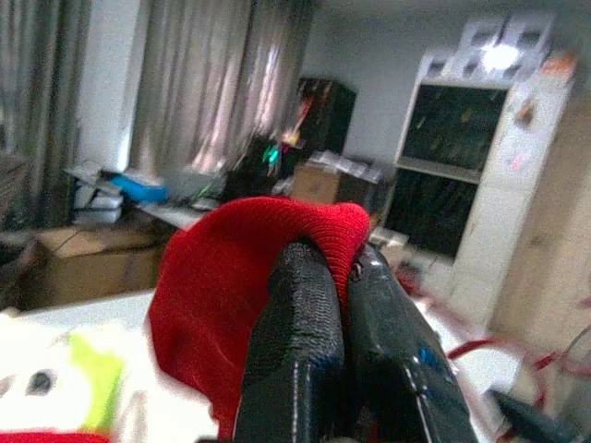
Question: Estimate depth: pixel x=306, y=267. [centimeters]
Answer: 6.9

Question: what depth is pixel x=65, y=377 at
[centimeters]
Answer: 44.3

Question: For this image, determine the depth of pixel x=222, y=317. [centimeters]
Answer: 10.7

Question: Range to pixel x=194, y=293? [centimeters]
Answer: 11.4

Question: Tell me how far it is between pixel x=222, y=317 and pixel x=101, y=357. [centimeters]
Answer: 48.6

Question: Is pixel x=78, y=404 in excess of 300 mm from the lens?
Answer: Yes

